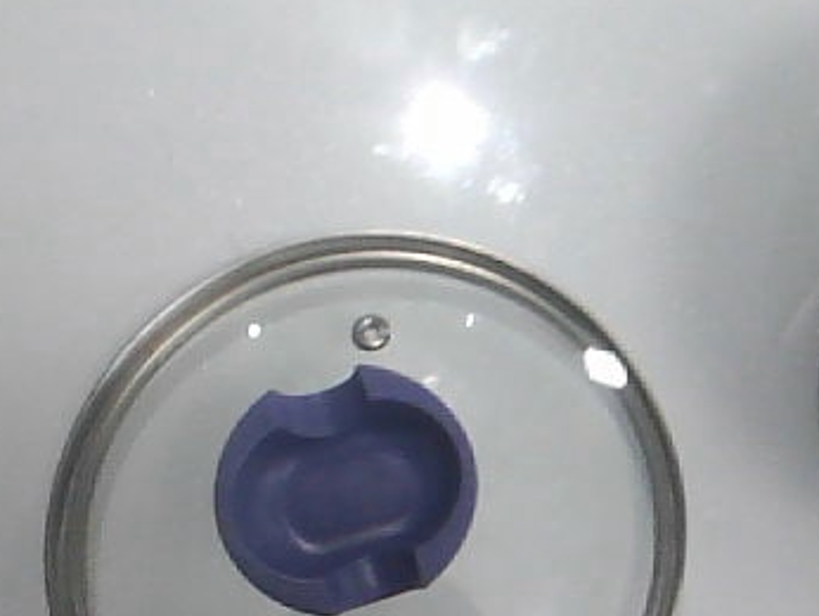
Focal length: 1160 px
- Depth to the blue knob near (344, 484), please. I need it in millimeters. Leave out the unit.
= 277
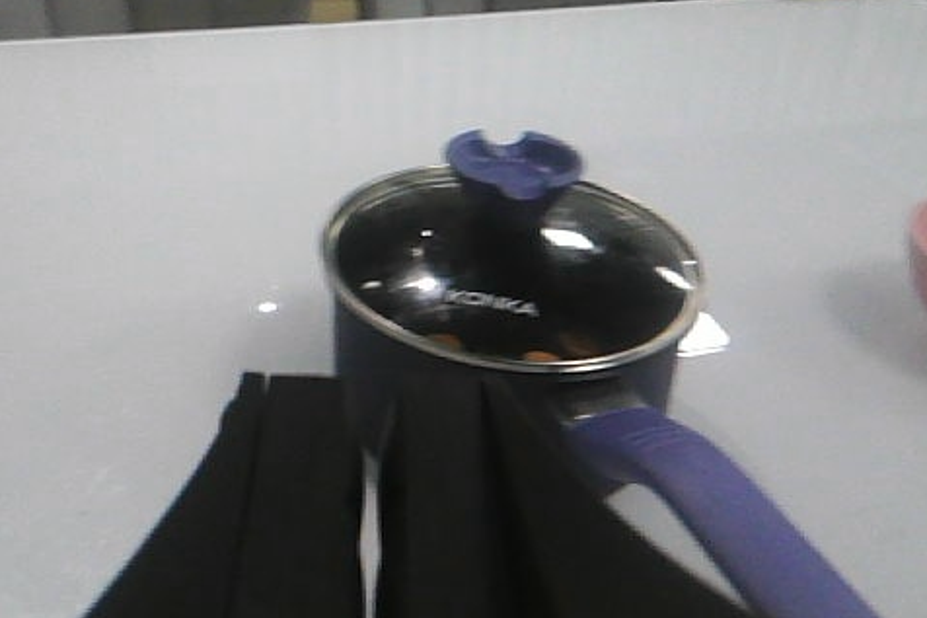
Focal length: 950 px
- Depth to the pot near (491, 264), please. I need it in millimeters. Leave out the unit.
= 400
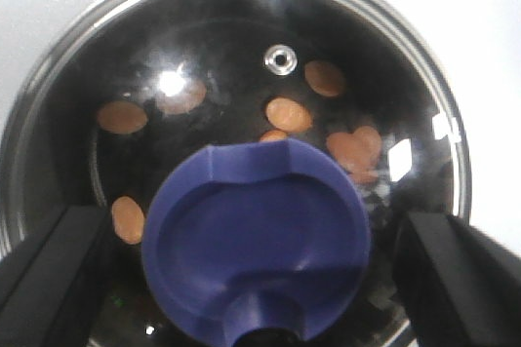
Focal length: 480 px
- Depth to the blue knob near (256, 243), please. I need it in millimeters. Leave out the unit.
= 132
